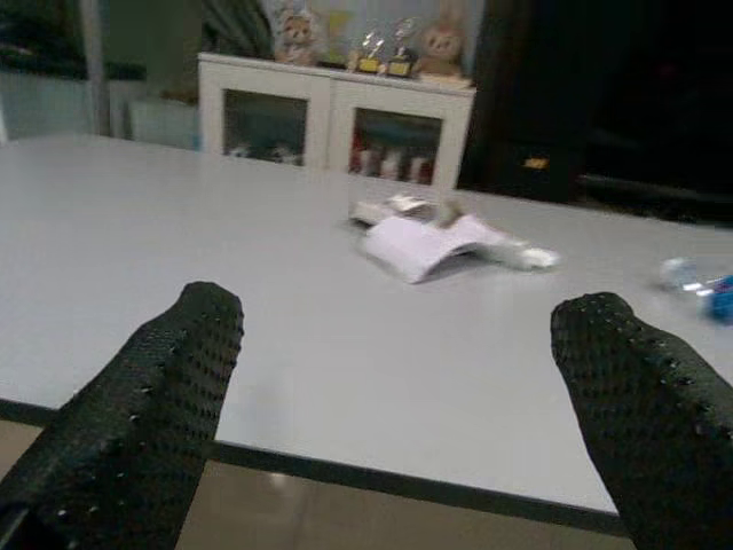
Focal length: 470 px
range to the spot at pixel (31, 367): 27 centimetres
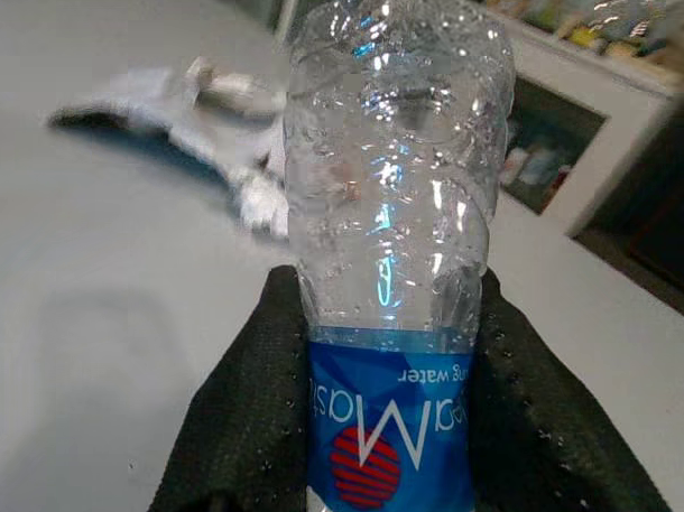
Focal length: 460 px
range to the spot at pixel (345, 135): 8 centimetres
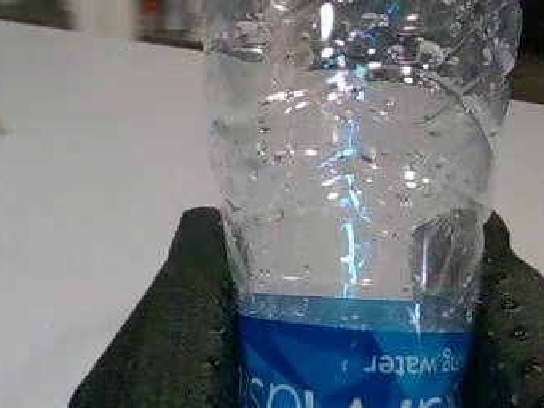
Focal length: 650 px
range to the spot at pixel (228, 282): 7 centimetres
